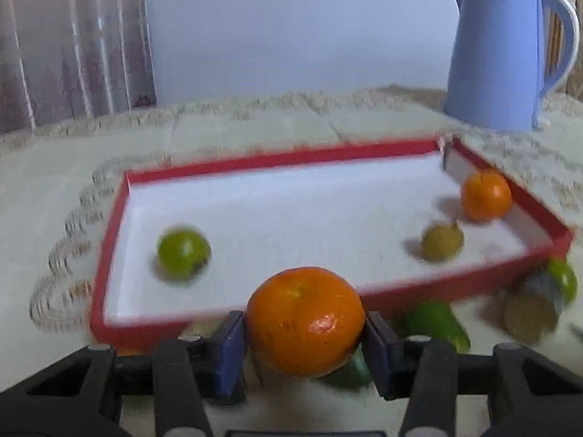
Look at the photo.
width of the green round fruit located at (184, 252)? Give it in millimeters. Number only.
33

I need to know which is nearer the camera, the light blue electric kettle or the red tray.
red tray

